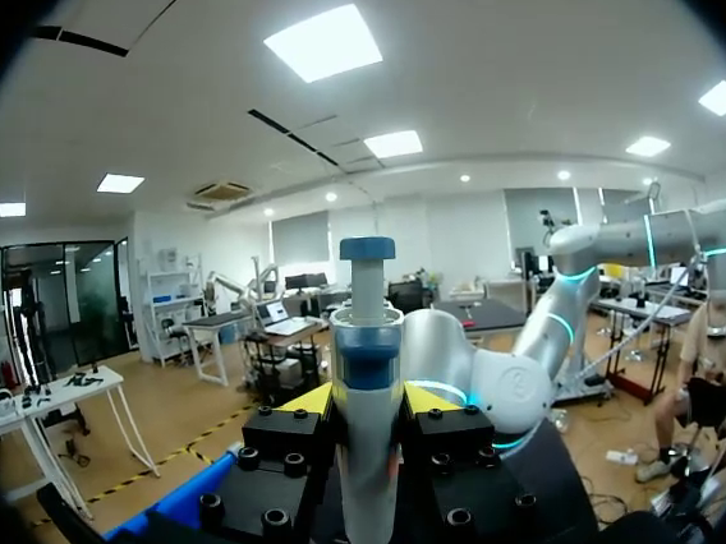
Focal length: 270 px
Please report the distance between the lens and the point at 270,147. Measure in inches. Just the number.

104.9

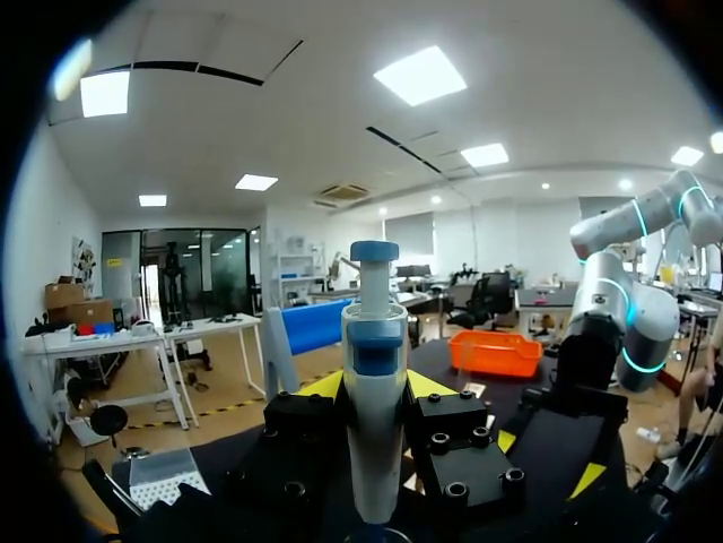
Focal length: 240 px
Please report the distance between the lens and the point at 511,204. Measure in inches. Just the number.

176.0

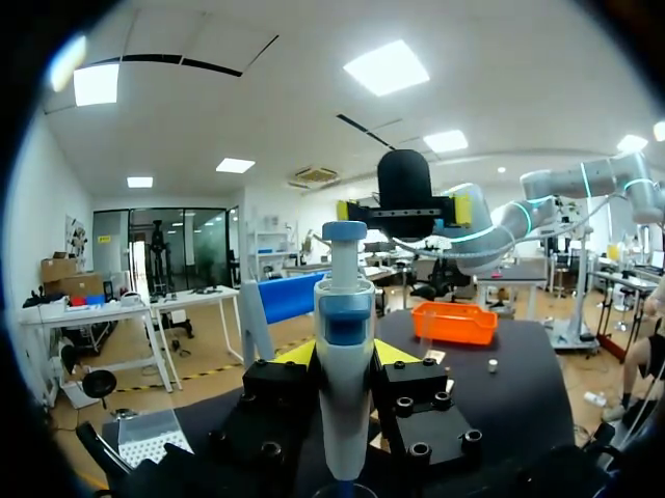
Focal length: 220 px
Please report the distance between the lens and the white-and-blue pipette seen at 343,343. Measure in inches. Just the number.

4.2

